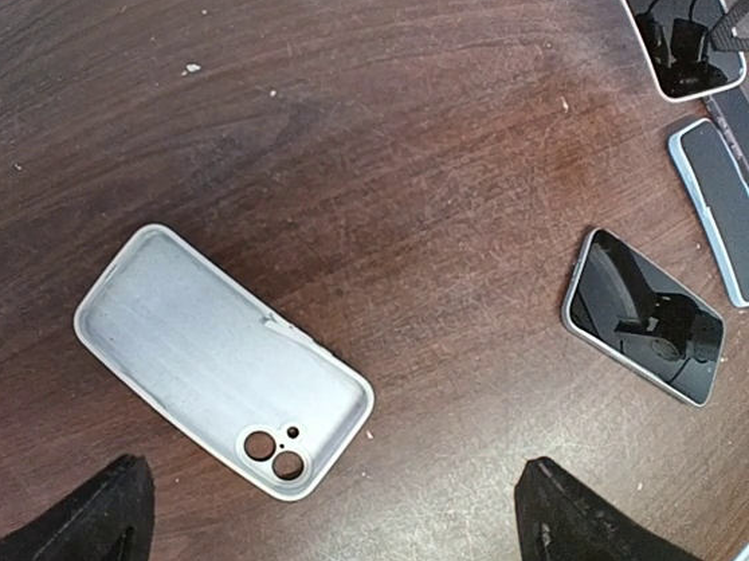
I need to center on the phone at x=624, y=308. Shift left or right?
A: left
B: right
B
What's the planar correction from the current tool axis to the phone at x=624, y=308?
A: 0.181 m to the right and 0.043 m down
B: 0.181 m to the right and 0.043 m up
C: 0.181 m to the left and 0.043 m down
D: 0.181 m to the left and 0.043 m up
A
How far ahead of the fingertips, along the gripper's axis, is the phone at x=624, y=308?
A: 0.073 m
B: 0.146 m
B
